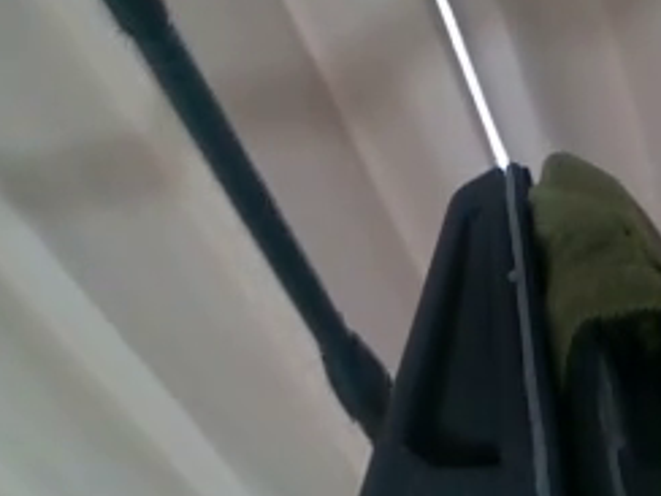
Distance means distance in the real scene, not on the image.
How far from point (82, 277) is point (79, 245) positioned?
0.036 m

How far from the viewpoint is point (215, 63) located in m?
0.717

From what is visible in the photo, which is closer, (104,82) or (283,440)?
(104,82)

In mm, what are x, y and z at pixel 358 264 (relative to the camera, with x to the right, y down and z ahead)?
(30, 16, 863)

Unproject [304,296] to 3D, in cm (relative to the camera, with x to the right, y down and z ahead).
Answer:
(-1.1, 2.4, 45.3)

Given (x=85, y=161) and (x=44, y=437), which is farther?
(x=44, y=437)

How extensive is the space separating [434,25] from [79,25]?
0.266m

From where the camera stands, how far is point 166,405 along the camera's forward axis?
3.168ft

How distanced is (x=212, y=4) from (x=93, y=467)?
613 millimetres

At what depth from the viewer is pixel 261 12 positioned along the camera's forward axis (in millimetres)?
703

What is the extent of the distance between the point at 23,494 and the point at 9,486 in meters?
0.021

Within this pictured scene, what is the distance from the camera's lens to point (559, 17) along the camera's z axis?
0.688 m

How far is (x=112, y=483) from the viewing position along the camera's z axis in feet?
3.613

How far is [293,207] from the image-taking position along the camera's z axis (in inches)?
31.68

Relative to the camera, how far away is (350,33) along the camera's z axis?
700 millimetres

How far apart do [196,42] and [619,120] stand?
36.1 cm

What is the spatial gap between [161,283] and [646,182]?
467mm

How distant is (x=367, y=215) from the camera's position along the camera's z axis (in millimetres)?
837

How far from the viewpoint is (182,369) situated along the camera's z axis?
93.7 cm

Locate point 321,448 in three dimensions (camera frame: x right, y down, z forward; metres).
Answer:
(-0.008, 0.237, 1.065)

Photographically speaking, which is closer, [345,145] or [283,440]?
[345,145]
